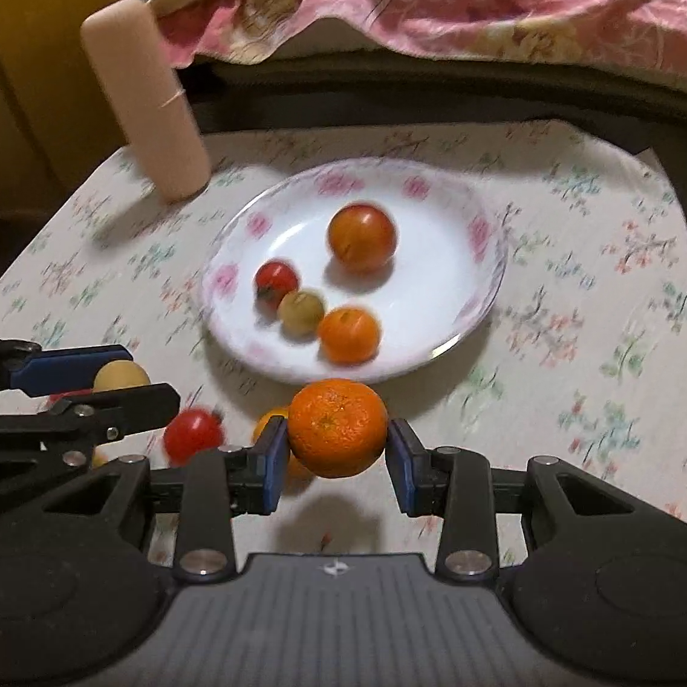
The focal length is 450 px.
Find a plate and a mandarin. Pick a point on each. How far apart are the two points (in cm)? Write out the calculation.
Plate: at (452, 291), depth ≈ 25.9 cm
Mandarin: at (337, 427), depth ≈ 13.4 cm
Gap in the image plane ≈ 8.5 cm
Depth gap = 25.9 - 13.4 = 12.5 cm
Distance = sqrt(gap in the image plane^2 + depth gap^2) = sqrt(8.5^2 + 12.5^2) = 15.1 cm
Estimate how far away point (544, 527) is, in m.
0.07
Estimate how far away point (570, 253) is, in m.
0.27
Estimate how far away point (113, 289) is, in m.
0.33
